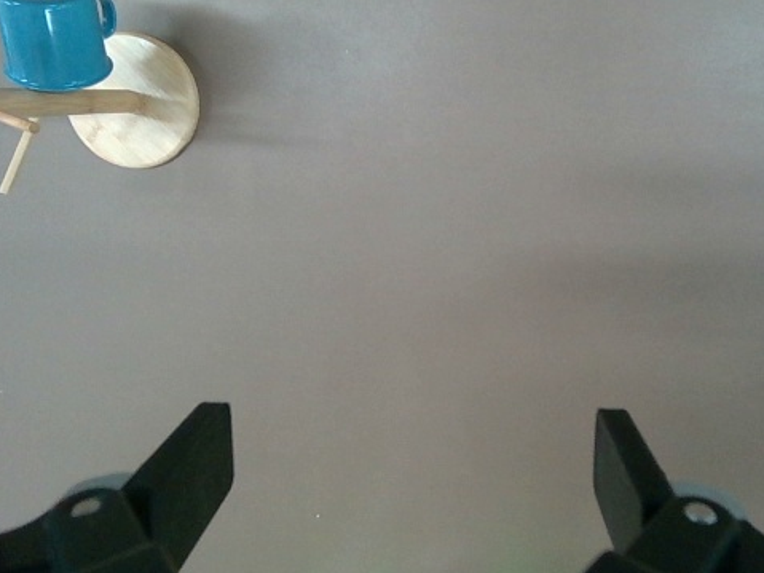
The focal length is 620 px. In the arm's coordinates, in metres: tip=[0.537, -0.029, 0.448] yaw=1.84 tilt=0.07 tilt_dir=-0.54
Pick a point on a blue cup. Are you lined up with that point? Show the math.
Blue cup: at (56, 19)
Going straight down, the gripper lands at: (465, 210)
Offset right in the picture ≈ -0.291 m
Offset up in the picture ≈ 0.166 m
Picture right, in the arm's axes = (cos(yaw), sin(yaw)) = (cos(1.84), sin(1.84)) = (-0.266, 0.964)
Picture up, in the arm's axes = (-sin(yaw), cos(yaw)) = (-0.964, -0.266)
Move = offset right · picture right + offset up · picture up = -0.291 · (-0.266, 0.964) + 0.166 · (-0.964, -0.266) = (-0.083, -0.325) m
Target = tip + move = (0.537, -0.029) + (-0.083, -0.325) = (0.454, -0.354) m
Length of the move = √((-0.083)² + (-0.325)²) = 0.335 m
Lined up (within 0.02 m)? 0.335 ≥ 0.02, so no
